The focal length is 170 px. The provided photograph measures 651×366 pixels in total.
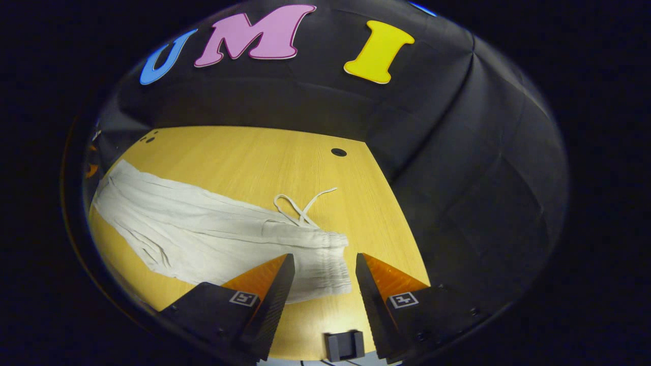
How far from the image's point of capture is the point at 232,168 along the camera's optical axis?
37.7 cm

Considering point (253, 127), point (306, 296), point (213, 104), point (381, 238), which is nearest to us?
point (306, 296)

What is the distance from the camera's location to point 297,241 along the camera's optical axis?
9.86 inches

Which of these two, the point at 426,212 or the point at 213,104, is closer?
the point at 213,104

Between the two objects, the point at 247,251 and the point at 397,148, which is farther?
the point at 397,148

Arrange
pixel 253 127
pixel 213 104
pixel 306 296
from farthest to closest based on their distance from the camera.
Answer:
pixel 253 127, pixel 213 104, pixel 306 296

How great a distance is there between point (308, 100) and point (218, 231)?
1.630 ft

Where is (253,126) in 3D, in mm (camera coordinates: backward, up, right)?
(-545, 267, -284)

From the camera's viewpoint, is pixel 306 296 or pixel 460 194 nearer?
pixel 306 296

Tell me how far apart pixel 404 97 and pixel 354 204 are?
0.49 metres

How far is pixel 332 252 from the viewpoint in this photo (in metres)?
0.25

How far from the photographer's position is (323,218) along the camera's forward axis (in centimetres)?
31.8

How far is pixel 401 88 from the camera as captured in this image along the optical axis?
1.430ft

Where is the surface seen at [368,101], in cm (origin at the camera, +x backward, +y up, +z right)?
(-49.2, 34.5, 14.9)

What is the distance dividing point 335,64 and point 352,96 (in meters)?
0.15

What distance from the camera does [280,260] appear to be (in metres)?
0.13

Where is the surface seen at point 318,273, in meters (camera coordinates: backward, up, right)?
(-0.219, -0.150, -0.012)

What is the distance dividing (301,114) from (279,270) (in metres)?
0.55

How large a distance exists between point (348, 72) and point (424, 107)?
1.148 ft

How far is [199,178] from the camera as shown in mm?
322

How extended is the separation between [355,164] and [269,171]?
266 mm

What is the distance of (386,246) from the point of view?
0.29 m

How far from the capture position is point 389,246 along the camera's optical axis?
0.962 ft
